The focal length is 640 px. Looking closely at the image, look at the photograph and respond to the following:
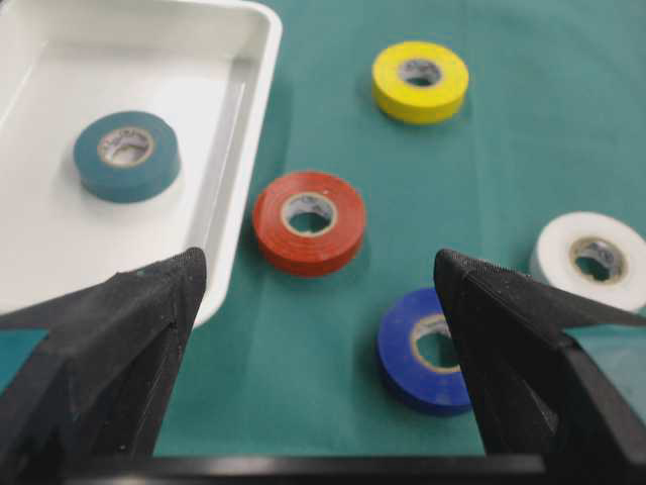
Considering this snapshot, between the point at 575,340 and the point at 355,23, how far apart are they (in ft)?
1.661

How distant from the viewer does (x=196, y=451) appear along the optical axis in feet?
1.149

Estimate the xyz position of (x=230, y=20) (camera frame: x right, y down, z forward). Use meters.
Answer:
(-0.068, -0.175, 0.517)

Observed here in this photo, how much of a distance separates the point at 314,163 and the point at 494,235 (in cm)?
13.7

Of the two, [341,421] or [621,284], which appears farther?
[621,284]

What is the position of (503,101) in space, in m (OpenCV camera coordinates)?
(0.151, -0.109, 0.513)

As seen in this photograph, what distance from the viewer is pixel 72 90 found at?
50.6 centimetres

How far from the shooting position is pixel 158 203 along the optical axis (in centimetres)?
44.6

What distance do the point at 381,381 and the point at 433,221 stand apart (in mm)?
124

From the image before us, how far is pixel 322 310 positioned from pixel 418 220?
97 mm

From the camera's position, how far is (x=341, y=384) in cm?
37.4

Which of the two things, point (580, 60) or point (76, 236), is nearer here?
point (76, 236)

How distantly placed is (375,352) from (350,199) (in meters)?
0.104

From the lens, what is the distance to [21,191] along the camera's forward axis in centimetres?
44.7

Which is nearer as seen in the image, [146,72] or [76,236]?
[76,236]

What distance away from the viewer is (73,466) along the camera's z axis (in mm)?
92

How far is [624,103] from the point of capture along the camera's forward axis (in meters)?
0.516

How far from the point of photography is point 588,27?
22.43 inches

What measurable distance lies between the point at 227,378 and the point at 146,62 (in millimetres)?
287

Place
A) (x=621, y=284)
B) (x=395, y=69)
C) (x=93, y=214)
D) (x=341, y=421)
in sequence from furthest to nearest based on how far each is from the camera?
(x=395, y=69) > (x=93, y=214) > (x=621, y=284) > (x=341, y=421)

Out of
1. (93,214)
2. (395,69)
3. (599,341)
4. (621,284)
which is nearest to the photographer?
(599,341)

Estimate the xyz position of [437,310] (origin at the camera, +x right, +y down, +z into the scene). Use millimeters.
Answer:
(73, 44, 383)

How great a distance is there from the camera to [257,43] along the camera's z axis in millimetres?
521
